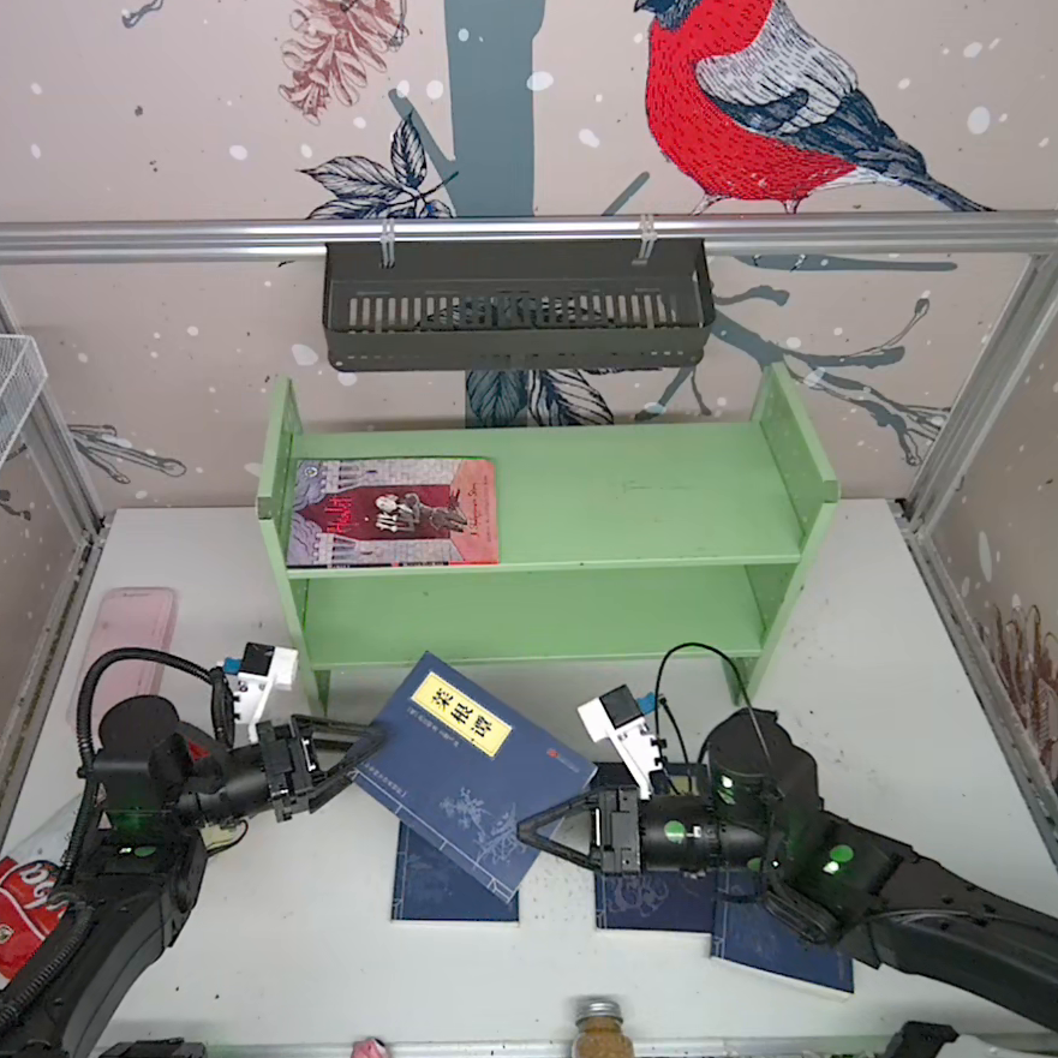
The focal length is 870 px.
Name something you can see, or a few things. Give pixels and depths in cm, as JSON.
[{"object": "pink Hamlet book", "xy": [341, 514], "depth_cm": 83.8}, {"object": "black hanging basket", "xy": [424, 312], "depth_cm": 107.3}]
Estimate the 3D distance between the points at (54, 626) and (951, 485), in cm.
123.4
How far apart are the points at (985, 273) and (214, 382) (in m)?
0.926
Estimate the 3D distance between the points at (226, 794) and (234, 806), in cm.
1.2
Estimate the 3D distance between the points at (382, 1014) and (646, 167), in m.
0.889
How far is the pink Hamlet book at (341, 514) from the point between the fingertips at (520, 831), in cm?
33.9
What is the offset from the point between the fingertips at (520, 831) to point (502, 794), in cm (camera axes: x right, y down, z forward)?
-1.4, -2.7, 1.5
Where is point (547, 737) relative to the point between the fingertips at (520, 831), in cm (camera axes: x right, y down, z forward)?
2.3, -7.3, 1.6
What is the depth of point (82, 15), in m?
0.803
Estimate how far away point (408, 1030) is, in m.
0.801
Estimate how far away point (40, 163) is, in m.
0.900
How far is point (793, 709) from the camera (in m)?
1.030
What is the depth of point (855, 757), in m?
0.992
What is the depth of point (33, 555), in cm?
114.2
